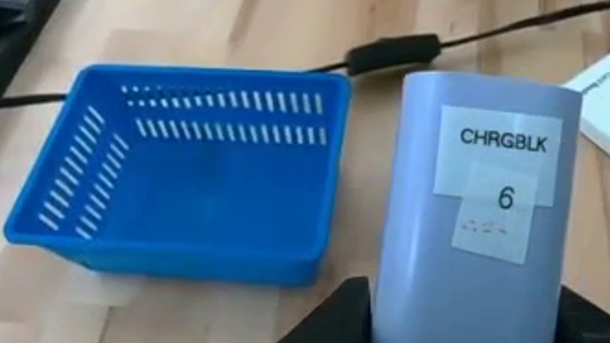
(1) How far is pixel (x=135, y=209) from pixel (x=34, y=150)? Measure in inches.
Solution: 3.5 inches
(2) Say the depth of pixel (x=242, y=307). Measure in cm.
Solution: 31.8 centimetres
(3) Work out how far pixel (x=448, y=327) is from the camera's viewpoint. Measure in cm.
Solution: 7.7 centimetres
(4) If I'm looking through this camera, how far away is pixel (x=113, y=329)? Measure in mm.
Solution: 323 millimetres
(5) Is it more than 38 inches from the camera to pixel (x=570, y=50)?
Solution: no
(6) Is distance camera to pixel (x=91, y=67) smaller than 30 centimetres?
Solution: no
